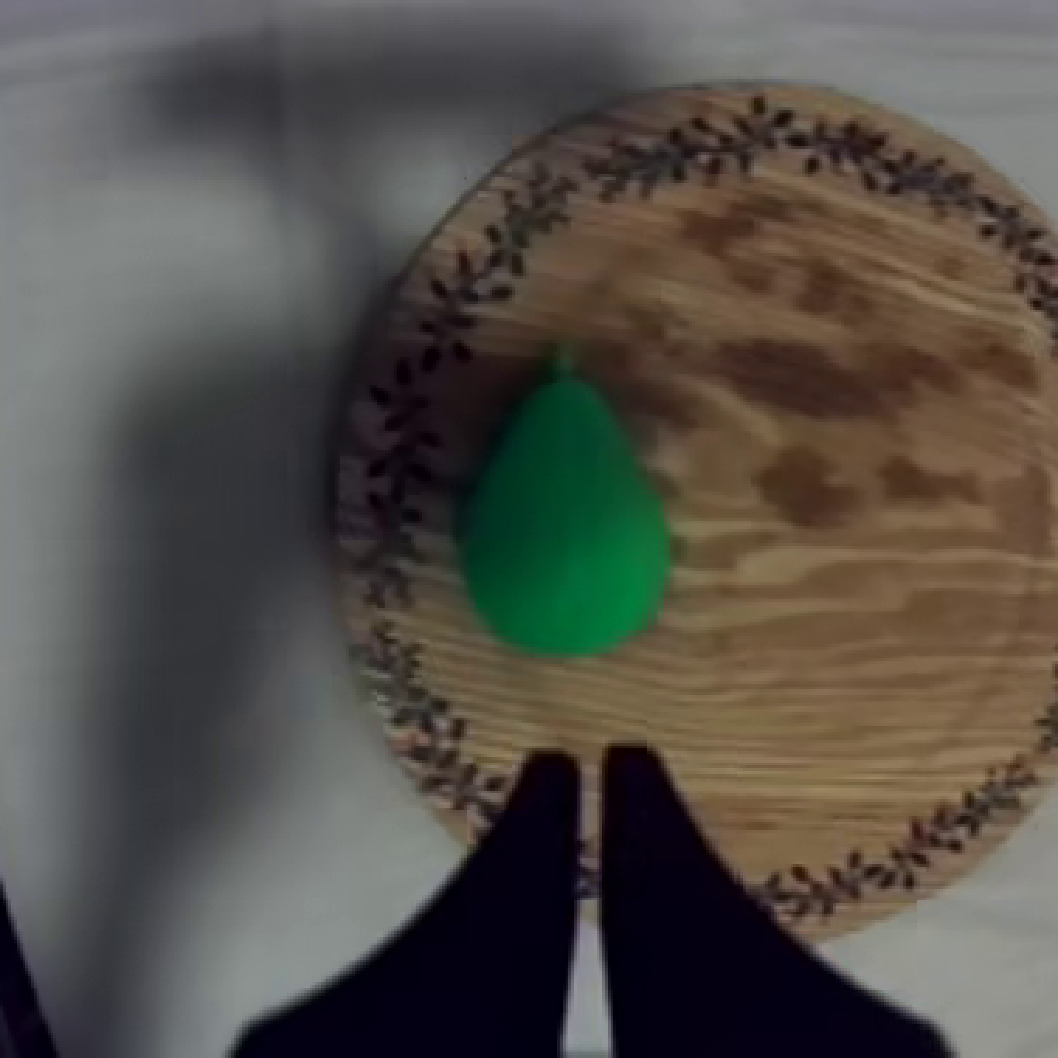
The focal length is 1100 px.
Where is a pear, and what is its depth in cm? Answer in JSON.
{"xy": [566, 530], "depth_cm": 30.1}
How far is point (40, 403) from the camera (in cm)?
30.6
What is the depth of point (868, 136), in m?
0.358
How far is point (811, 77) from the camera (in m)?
0.357
